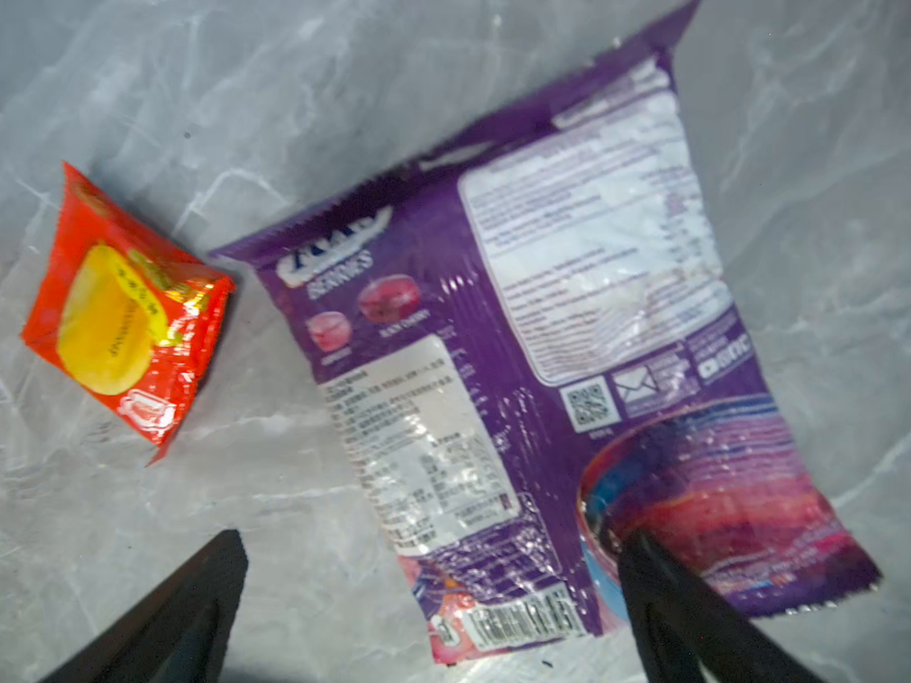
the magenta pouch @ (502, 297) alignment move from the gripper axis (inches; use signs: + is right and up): +0.7, +2.0
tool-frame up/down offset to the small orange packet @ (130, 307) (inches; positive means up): +1.0
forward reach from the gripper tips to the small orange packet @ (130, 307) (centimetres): 8.6
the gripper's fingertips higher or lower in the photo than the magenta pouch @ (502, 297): lower
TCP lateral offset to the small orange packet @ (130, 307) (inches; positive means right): -5.0
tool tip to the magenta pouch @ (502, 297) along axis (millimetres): 30
